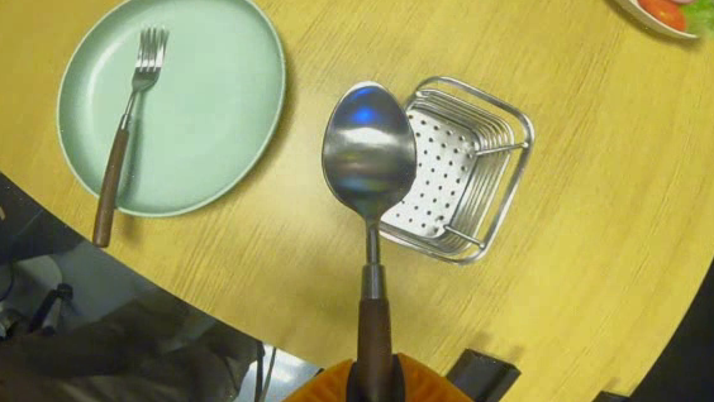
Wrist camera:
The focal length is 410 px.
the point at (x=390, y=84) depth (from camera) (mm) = 314
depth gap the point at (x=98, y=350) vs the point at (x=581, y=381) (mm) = 161
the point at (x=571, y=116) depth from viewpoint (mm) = 315
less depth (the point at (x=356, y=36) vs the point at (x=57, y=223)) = point at (x=356, y=36)
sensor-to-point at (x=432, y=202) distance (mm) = 313
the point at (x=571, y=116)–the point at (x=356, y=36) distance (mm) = 197
